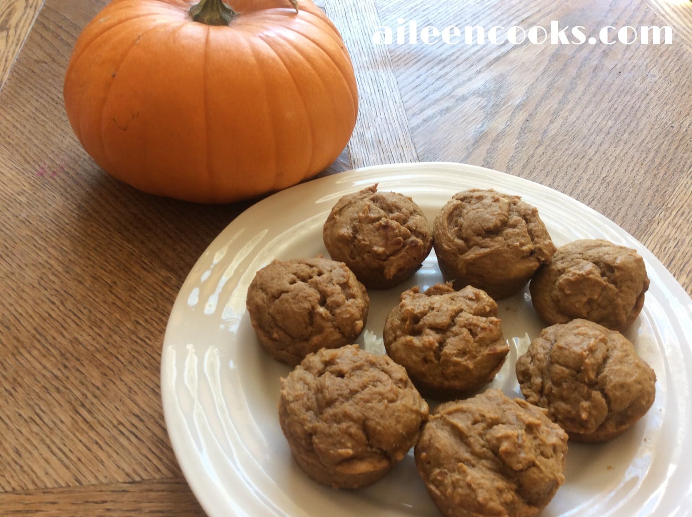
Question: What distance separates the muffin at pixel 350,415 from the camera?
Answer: About 35.0 centimeters.

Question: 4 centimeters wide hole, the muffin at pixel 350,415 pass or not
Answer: No.

